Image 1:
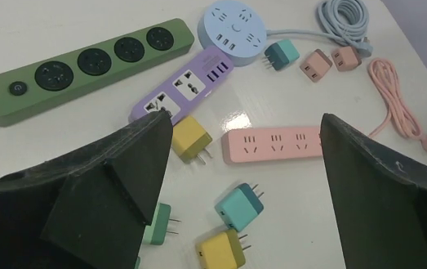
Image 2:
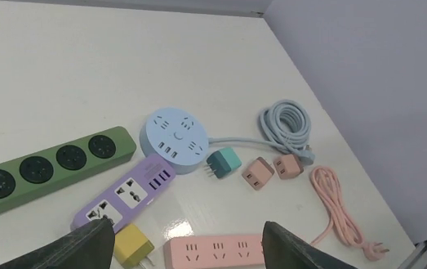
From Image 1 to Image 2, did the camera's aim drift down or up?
Up.
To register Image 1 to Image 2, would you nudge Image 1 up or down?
Down.
